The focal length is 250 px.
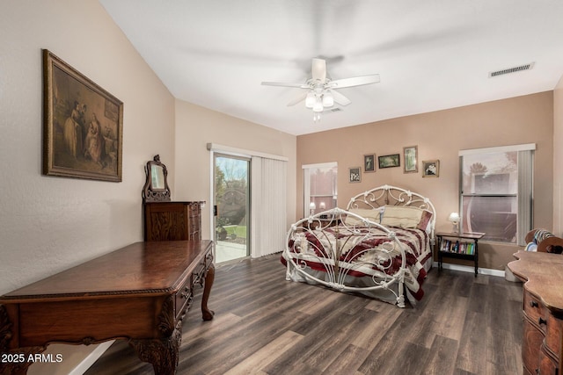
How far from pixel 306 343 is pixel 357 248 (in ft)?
4.56

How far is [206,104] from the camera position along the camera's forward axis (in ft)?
13.8

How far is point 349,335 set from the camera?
229 centimetres

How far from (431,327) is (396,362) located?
0.75 meters

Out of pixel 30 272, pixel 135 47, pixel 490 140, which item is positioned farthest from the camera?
pixel 490 140

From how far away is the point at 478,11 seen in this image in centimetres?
207

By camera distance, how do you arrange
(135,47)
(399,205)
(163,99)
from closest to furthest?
(135,47)
(163,99)
(399,205)

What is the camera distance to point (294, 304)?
116 inches

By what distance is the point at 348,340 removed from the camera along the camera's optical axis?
221 cm

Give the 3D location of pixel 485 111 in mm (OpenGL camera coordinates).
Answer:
(3364, 1264, -4133)

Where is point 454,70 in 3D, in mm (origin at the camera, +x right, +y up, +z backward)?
(2118, 1433, -3064)

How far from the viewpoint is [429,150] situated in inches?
182

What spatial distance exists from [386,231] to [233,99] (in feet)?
9.72

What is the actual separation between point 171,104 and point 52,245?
9.23ft

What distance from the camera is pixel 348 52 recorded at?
263 centimetres

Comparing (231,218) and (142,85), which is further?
(231,218)

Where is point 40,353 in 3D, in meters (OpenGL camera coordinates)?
(-1.17, -0.81, -1.22)

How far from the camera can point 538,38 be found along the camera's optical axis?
94.9 inches

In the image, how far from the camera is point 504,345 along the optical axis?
2.09m

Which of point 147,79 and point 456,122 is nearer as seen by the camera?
point 147,79

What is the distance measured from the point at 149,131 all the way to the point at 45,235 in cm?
182

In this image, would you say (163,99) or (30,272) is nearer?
(30,272)

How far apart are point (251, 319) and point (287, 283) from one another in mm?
1148
